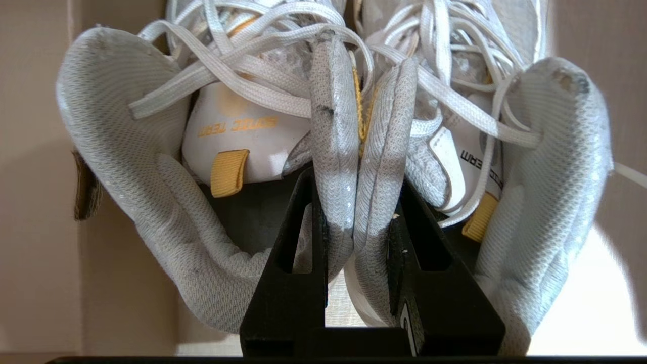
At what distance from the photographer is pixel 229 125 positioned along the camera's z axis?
0.150 meters

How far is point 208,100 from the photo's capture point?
151 mm

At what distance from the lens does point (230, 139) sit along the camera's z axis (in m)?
0.149

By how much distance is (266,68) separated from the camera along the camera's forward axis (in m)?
0.136

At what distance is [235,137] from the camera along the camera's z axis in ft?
0.490

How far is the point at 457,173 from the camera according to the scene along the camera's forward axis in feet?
0.458

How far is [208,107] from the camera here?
5.93 inches
